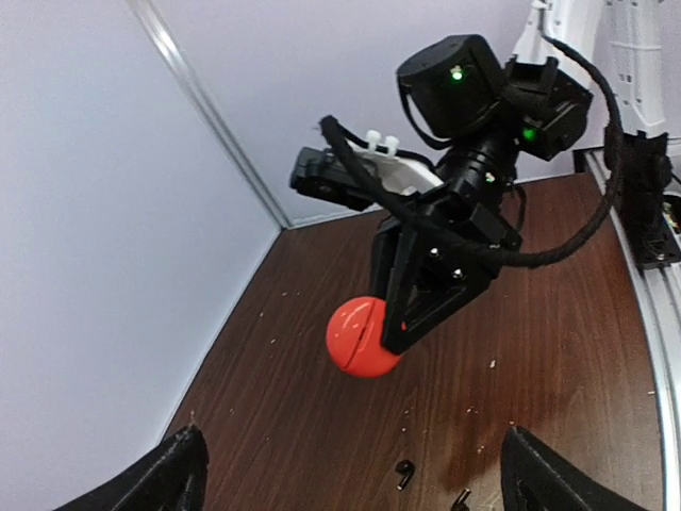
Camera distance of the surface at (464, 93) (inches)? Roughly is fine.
Looks like 9 inches.

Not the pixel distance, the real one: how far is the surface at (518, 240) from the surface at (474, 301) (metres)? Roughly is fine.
Straight line: 0.26 metres.

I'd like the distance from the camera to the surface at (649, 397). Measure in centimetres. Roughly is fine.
Somewhere near 25 centimetres.

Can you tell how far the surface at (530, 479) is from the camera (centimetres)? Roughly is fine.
It's roughly 7 centimetres from the lens.

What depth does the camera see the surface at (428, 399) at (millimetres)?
About 383 millimetres.

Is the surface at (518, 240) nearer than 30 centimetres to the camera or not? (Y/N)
Y.

